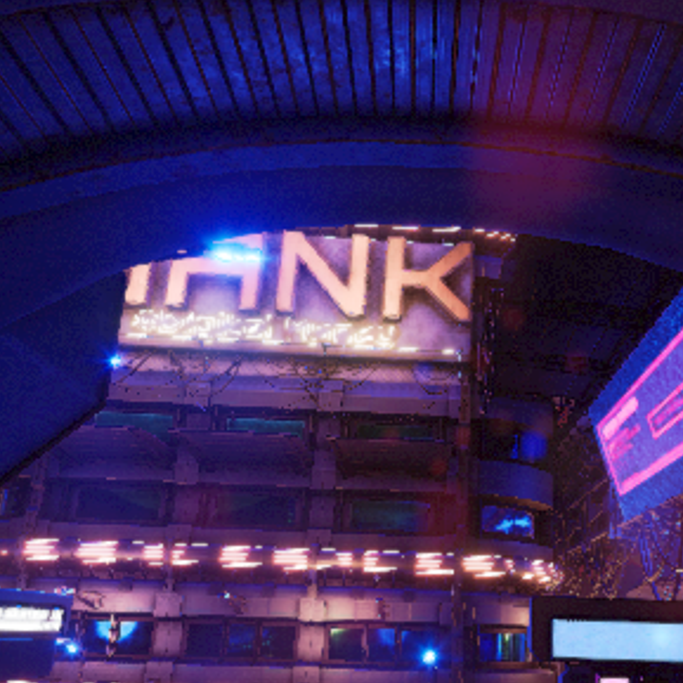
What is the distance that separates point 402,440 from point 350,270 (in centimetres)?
814

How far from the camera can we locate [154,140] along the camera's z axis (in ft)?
24.7

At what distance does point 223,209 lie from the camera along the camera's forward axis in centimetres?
983

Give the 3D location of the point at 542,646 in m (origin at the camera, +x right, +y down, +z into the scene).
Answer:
(2.80, 4.25, 9.87)

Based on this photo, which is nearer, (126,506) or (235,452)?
(235,452)

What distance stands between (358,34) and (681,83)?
2758 mm

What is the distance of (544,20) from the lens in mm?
6053

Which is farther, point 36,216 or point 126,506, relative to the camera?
point 126,506

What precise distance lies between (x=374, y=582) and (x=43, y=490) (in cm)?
1245

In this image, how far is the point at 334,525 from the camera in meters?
28.4

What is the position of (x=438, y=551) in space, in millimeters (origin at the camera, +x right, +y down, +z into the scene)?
(3673, 7795, 27072)

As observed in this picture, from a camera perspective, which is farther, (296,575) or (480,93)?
(296,575)

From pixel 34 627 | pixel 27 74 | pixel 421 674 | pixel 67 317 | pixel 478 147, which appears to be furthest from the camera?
pixel 421 674

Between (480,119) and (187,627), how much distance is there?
81.0ft

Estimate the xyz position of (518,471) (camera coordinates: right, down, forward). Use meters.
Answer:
(6.98, 5.09, 28.31)

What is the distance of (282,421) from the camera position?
99.2 feet

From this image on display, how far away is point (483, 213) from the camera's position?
9.82 metres

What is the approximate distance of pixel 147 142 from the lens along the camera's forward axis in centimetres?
752

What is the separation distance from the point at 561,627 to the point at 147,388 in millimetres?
22528

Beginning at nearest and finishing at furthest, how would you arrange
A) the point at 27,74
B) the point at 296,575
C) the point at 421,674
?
the point at 27,74, the point at 421,674, the point at 296,575

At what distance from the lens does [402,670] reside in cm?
2581

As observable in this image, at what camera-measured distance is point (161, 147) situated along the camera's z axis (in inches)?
295

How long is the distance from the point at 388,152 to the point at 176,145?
1.95 metres
